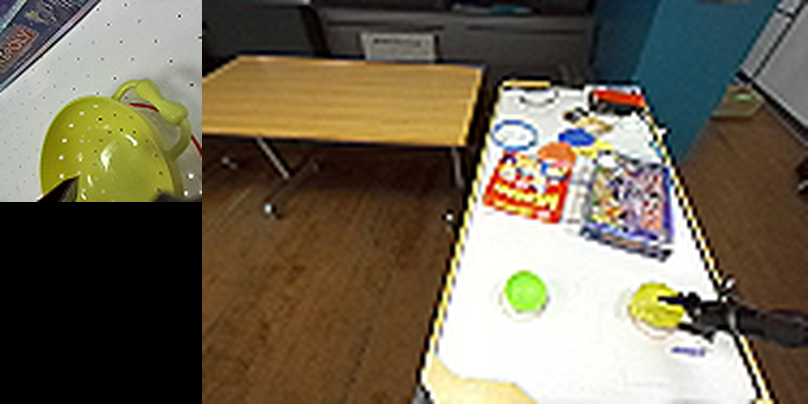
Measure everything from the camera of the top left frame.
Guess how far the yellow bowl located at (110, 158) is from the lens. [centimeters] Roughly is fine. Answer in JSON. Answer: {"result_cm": 18}
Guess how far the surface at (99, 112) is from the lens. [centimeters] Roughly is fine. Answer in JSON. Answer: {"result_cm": 16}
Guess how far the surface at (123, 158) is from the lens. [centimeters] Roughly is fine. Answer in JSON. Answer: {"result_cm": 17}
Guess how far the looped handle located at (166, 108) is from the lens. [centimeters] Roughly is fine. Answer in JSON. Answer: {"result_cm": 10}
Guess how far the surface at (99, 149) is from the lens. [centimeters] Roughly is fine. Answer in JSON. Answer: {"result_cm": 18}
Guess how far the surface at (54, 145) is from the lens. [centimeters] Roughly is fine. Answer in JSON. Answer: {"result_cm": 18}
